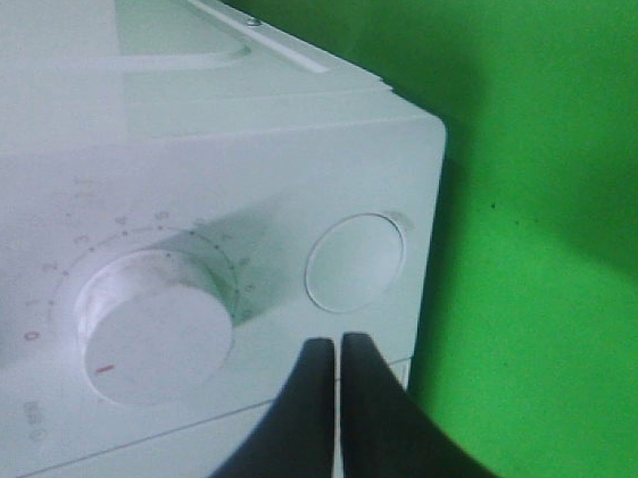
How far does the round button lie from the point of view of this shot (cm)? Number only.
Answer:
16.6
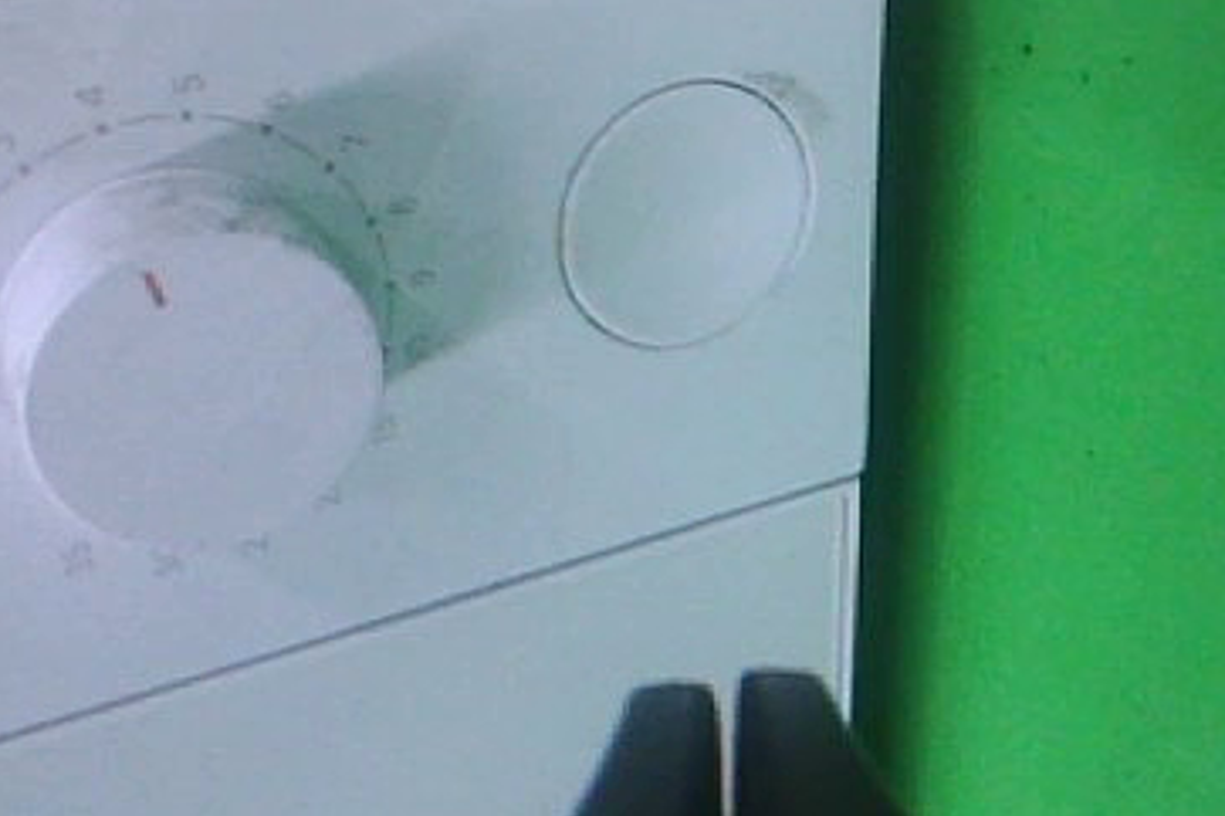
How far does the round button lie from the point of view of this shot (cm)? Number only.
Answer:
20.5
